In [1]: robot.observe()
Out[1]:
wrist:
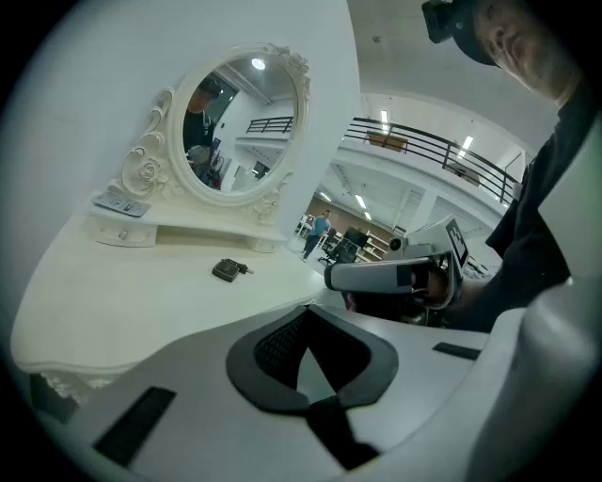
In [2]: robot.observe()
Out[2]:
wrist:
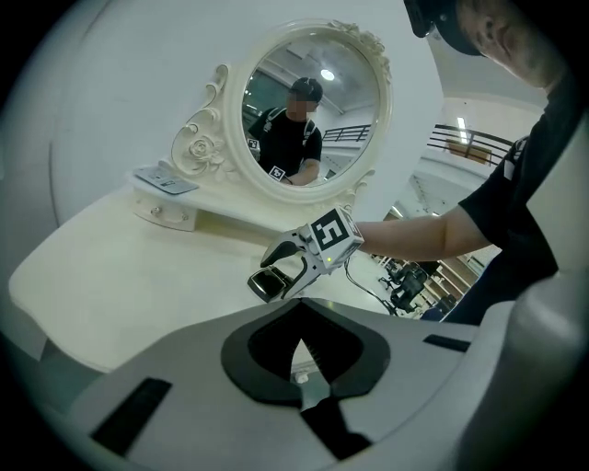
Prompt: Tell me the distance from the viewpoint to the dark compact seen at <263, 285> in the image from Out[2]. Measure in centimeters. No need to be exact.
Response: 27

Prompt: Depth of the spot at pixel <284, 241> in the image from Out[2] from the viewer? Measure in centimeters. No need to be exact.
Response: 29

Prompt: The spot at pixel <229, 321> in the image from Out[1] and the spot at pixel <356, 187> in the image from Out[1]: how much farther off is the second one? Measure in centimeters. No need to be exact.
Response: 376

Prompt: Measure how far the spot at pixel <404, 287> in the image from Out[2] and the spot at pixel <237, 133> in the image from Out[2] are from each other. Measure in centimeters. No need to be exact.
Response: 307

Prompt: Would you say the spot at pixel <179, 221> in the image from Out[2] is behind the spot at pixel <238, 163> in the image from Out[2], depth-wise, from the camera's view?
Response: no

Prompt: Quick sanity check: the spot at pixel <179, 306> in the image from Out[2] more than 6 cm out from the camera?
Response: yes

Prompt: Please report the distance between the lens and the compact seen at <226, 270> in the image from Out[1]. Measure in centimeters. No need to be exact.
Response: 38

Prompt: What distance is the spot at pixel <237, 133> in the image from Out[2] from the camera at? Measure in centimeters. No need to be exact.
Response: 30

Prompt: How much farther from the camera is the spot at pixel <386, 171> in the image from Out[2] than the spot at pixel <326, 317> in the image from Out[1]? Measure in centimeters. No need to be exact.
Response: 44

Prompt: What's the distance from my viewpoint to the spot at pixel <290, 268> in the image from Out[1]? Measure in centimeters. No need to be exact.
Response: 65

